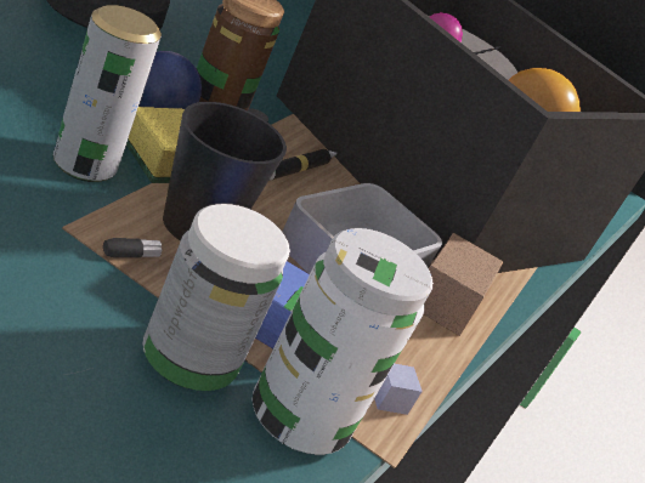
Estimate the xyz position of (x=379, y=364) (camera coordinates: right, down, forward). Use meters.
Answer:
(0.033, 0.072, 0.558)

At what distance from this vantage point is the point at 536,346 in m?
1.34

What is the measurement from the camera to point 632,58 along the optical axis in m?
1.16

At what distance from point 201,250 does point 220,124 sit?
213 mm

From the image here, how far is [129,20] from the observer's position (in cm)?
69.3

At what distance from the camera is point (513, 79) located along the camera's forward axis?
87.3 centimetres

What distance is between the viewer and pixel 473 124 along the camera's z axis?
80.9 centimetres

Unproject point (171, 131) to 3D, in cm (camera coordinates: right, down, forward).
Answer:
(-12.6, -9.2, 78.4)

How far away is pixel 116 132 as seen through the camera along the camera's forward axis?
72.2cm

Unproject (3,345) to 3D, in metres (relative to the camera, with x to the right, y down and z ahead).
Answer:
(-0.196, 0.064, 0.573)

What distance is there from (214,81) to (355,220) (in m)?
0.18

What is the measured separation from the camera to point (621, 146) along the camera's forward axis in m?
0.85

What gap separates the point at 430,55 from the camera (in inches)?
32.99

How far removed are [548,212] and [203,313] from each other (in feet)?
1.34

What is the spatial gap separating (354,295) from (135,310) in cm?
18.6

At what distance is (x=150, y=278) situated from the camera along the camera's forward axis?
67.7 centimetres
